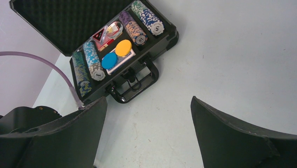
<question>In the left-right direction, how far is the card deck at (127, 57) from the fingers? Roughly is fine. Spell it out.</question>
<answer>Left six centimetres.</answer>
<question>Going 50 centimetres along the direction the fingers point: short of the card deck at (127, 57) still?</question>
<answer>Nope.</answer>
